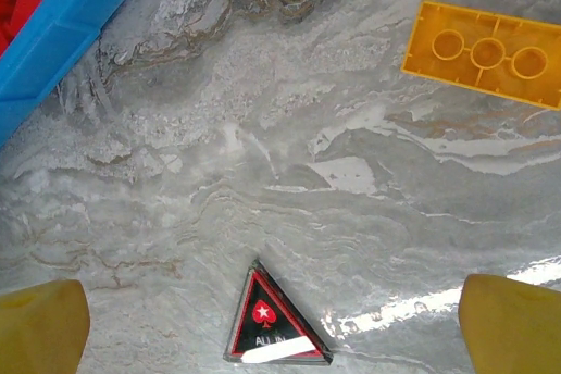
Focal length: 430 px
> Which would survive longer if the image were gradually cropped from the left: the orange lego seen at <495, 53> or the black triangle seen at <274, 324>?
the orange lego
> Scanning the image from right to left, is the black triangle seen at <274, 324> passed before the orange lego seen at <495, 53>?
no
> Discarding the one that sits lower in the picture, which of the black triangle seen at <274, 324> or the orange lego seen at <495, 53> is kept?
the orange lego
